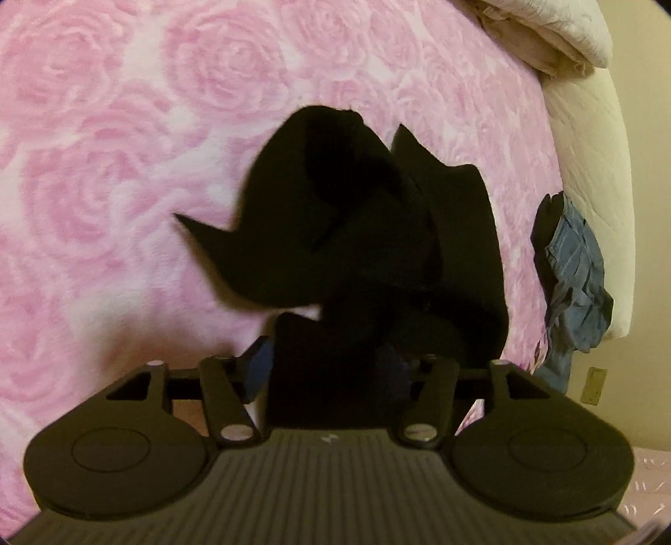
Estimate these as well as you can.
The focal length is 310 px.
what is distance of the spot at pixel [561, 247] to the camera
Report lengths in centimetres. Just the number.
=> 57.2
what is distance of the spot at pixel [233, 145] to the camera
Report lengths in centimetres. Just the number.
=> 22.2
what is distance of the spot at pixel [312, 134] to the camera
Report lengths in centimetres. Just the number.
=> 22.7
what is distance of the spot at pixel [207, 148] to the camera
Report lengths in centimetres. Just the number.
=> 21.0
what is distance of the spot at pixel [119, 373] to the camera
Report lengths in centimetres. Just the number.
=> 17.4
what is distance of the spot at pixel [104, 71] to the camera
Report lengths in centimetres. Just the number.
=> 15.2
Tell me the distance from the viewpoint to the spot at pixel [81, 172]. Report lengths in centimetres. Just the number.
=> 15.6
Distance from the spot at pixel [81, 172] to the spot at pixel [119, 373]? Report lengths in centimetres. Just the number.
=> 14.2
